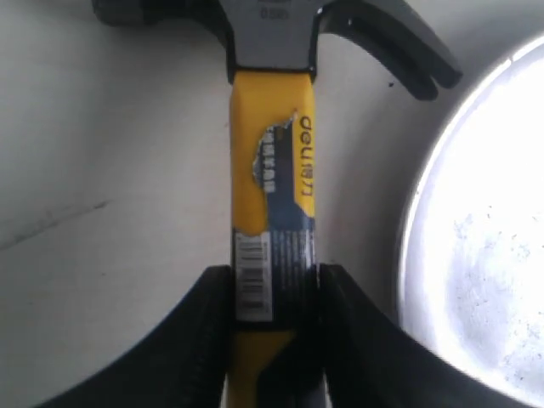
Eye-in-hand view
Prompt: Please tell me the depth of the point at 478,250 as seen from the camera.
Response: I'd estimate 7.0 inches.

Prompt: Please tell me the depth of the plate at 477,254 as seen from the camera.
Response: I'd estimate 7.0 inches.

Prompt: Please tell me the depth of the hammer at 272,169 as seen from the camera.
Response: I'd estimate 3.8 inches.

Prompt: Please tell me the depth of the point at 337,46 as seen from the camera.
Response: I'd estimate 6.1 inches.

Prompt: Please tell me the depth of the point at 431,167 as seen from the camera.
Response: I'd estimate 6.1 inches.

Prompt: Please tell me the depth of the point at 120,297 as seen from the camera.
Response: I'd estimate 5.7 inches.

